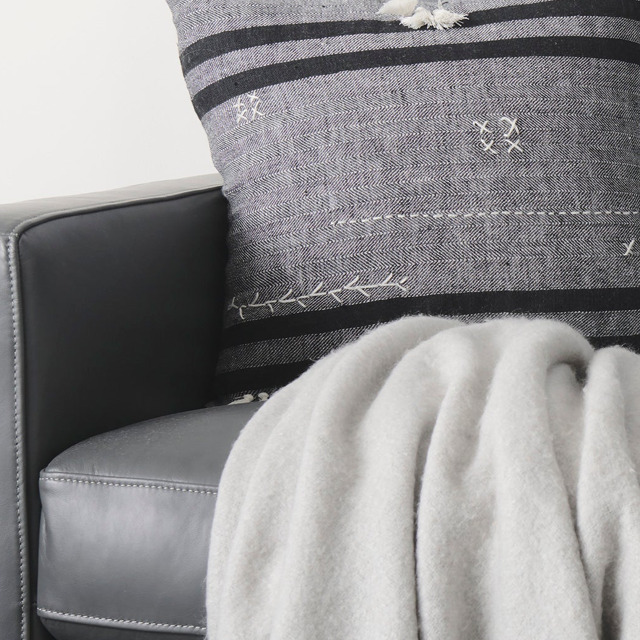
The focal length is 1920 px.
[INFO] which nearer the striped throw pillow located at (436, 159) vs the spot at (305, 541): the spot at (305, 541)
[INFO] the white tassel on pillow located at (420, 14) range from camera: 1.92 meters
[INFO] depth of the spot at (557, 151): 1.85 meters
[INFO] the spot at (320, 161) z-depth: 1.82 meters
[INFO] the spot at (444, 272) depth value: 1.80 meters
